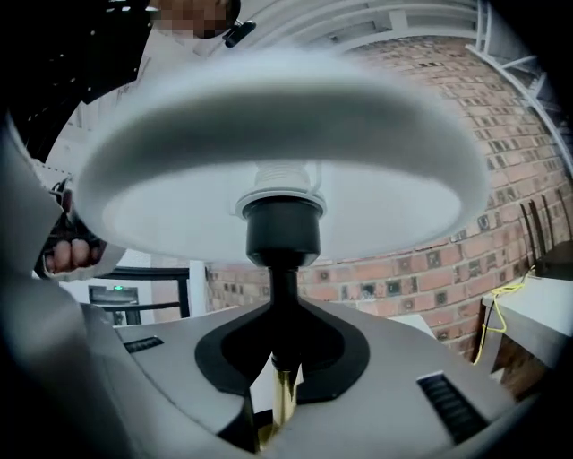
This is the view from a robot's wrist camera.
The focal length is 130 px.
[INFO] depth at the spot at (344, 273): 0.486 m
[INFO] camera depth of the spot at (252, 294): 0.735 m
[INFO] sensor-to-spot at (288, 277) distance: 0.095 m
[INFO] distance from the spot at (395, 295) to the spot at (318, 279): 0.300 m
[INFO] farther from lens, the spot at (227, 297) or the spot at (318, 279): the spot at (227, 297)
